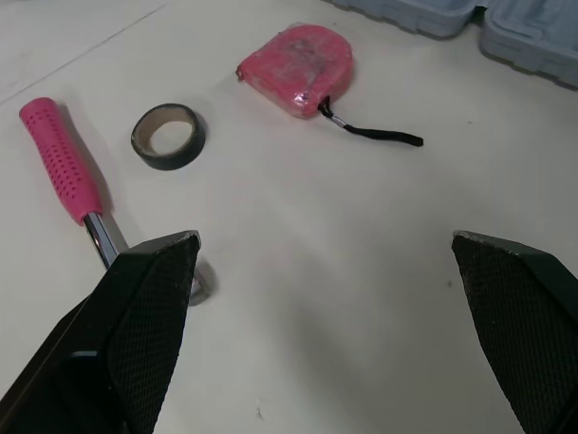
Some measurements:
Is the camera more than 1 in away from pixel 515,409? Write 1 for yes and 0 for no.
1
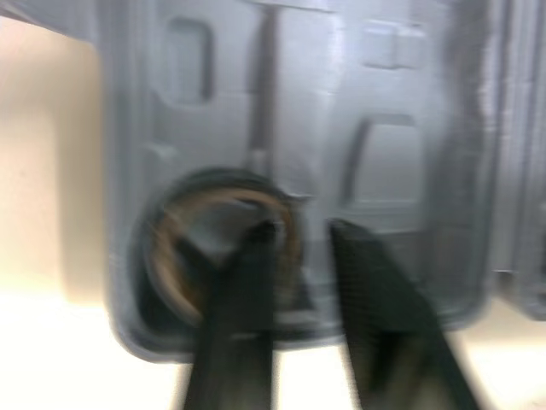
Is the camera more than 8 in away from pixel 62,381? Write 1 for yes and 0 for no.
0
